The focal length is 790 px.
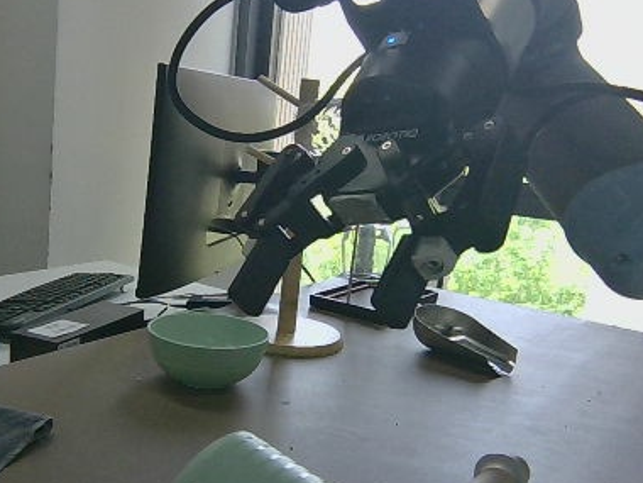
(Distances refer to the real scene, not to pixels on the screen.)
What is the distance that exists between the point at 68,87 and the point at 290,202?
219.8cm

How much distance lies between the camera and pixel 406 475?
0.68 m

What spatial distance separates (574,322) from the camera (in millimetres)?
1304

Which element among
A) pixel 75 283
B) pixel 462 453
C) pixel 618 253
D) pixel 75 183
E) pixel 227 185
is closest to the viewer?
pixel 618 253

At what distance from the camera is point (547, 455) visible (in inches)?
29.75

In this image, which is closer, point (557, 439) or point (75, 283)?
point (557, 439)

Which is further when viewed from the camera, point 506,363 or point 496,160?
point 506,363

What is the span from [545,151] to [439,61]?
0.378ft

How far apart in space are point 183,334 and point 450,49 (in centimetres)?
55.9

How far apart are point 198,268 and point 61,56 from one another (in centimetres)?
144.1

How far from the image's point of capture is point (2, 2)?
2399mm

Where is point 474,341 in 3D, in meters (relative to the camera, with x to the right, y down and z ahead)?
(0.196, 0.129, 1.033)

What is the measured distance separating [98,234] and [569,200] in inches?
91.91

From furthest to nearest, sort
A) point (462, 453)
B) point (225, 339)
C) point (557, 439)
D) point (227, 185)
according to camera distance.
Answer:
point (227, 185) → point (225, 339) → point (557, 439) → point (462, 453)

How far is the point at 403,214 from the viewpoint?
42.4 cm

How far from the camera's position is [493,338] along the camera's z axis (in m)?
1.04

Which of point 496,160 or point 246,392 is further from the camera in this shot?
point 246,392

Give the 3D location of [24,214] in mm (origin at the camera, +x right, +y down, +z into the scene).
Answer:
(-951, -87, 2456)

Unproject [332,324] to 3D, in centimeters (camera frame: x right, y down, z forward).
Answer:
(1.5, 12.0, 114.1)

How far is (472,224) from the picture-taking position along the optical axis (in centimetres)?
41.9

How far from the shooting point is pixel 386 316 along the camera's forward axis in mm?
432

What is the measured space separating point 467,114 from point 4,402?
0.54 m

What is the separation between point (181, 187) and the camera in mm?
1107
